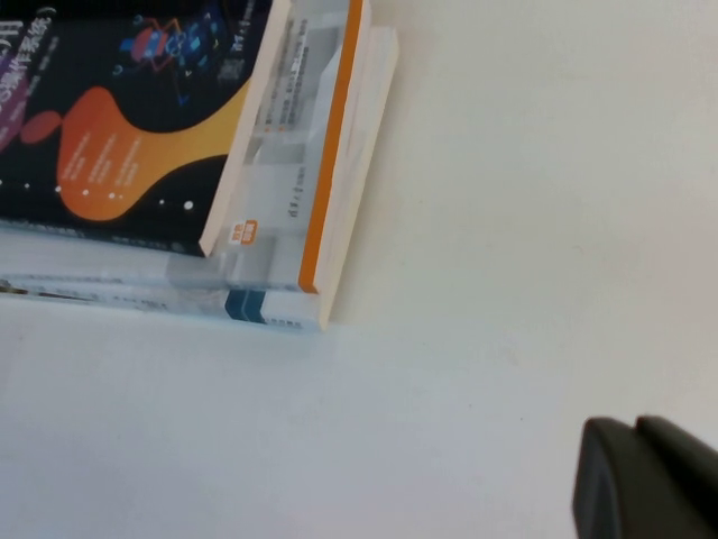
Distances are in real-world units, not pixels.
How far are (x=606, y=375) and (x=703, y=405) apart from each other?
0.042 m

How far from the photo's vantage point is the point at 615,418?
31.3 centimetres

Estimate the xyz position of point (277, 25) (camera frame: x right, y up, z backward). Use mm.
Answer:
(-46, 151, -400)

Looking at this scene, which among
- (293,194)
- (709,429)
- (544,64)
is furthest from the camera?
(544,64)

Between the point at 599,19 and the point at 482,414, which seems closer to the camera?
the point at 482,414

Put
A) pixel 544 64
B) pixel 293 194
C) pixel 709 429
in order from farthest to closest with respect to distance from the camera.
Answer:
pixel 544 64, pixel 293 194, pixel 709 429

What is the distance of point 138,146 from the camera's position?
37.3 centimetres

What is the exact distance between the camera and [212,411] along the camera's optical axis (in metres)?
0.358

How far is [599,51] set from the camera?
0.397 m

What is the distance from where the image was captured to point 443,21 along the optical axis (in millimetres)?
433

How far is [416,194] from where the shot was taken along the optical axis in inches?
15.20

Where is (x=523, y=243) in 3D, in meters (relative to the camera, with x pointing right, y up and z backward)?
(0.088, 0.022, -0.359)

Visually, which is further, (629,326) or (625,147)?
(625,147)

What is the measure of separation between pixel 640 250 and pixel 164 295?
9.70 inches

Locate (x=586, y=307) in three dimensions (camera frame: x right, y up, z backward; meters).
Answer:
(0.113, -0.011, -0.338)

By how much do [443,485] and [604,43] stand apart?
268 millimetres

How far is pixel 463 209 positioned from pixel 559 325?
3.27 inches

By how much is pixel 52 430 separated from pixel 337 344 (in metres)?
0.163

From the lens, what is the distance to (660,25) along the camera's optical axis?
0.395m

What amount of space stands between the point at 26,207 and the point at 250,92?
5.34 inches

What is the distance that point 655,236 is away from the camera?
0.345 meters

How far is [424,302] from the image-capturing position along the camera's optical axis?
14.09 inches

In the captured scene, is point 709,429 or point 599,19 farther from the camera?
point 599,19
